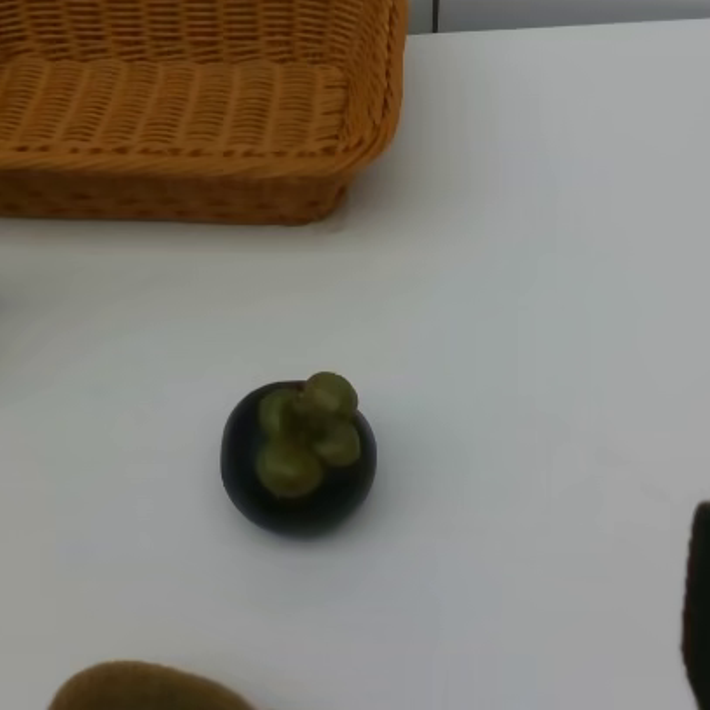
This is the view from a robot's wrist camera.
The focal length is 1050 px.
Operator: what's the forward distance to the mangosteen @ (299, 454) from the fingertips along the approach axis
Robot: 25.1 centimeters
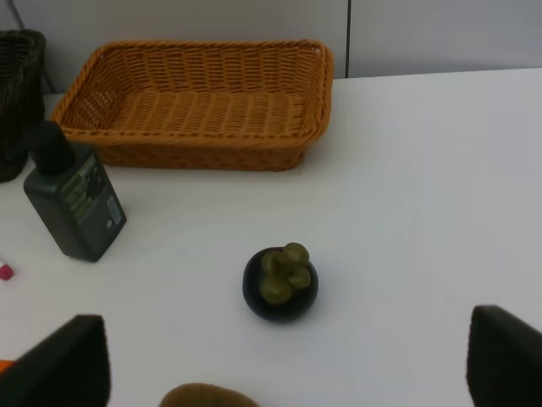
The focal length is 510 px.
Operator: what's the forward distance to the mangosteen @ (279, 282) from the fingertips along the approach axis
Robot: 25.1 centimeters
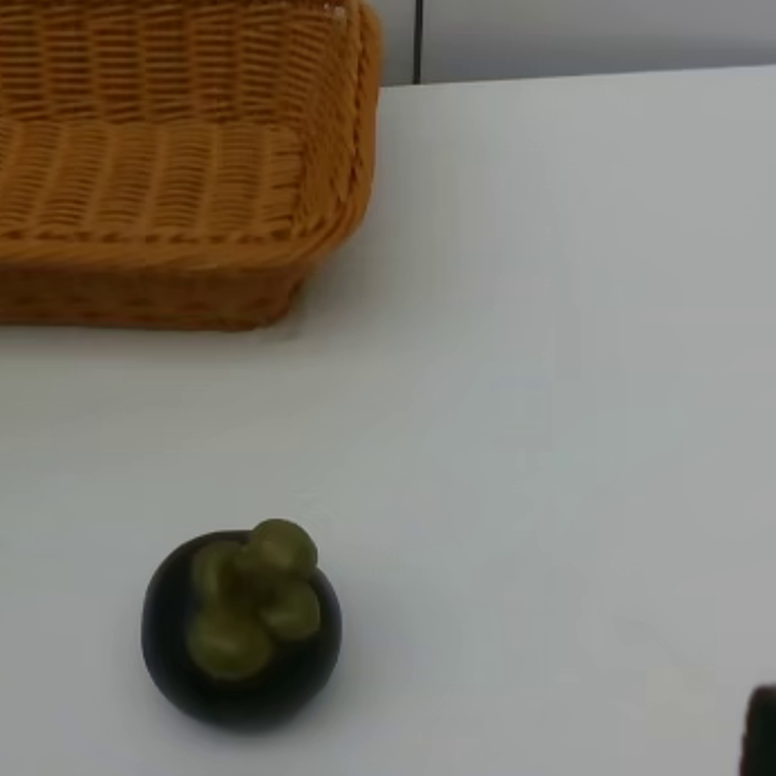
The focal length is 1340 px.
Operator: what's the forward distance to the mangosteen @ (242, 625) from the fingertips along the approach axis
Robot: 25.1 centimeters
